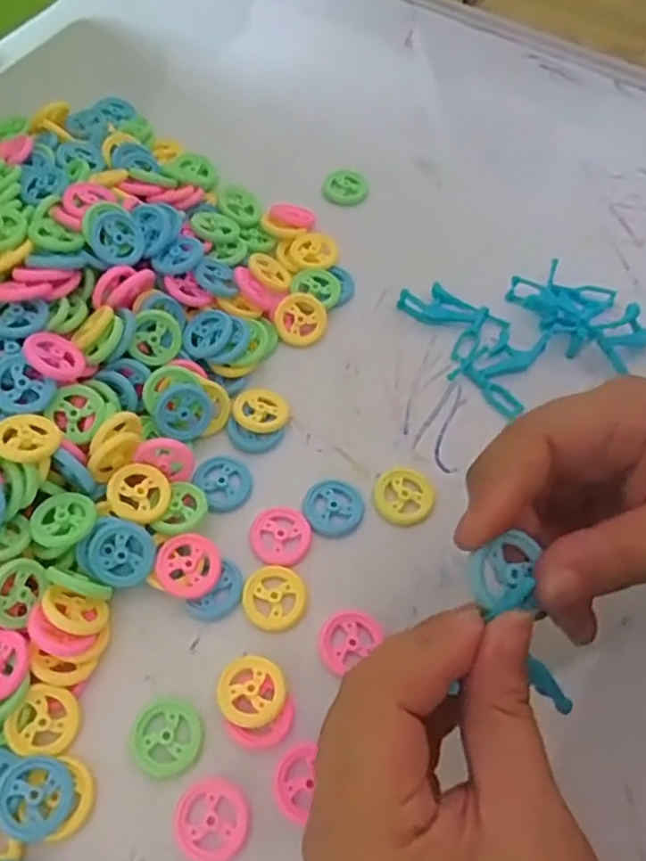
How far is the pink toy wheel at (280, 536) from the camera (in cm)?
32.7
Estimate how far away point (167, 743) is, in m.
0.28
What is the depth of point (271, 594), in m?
0.31
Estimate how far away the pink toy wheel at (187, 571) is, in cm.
31.2
